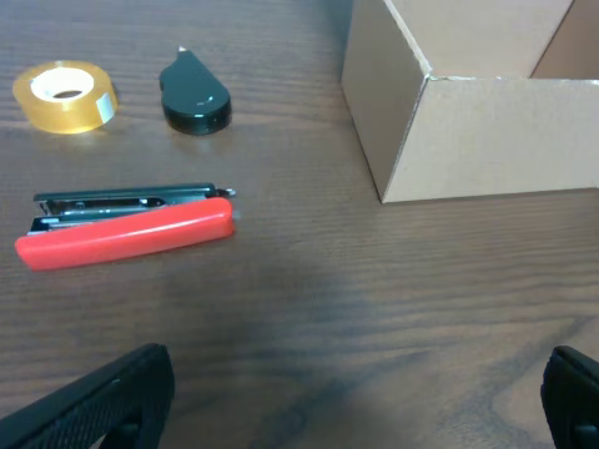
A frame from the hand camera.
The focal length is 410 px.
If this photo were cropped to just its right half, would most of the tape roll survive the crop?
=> No
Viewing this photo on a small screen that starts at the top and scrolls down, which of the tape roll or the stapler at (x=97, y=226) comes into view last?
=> The stapler
